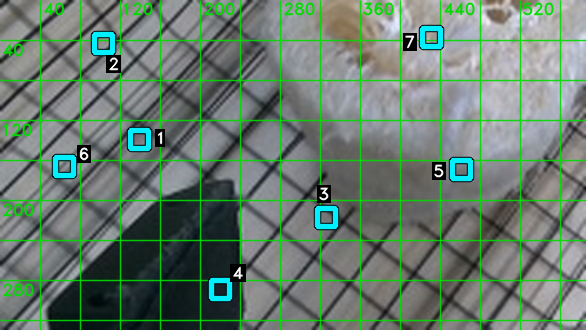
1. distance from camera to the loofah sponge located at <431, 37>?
112 mm
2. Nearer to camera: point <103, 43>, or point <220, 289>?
point <220, 289>
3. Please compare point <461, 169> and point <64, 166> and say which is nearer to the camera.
point <461, 169>
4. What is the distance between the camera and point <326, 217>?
189 mm
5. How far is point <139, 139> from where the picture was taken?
199 mm
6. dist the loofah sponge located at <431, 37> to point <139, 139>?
111 mm
